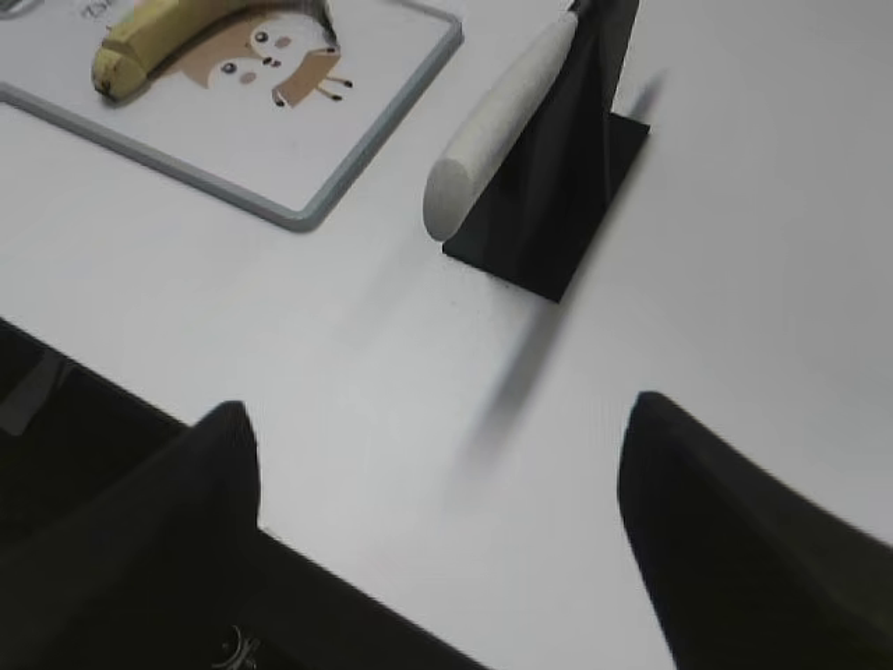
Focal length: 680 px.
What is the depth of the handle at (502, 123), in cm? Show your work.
Real size: about 2.0 cm
Edge pixels: (476, 106), (519, 135)
Apparent size = sqrt((519 - 476)^2 + (135 - 106)^2) = 52 px
Depth = focal length * real size / apparent size = 680 * 2.0 / 52 = 26.2 cm
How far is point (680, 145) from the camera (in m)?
0.460
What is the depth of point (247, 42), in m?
0.500
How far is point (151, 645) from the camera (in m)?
0.080
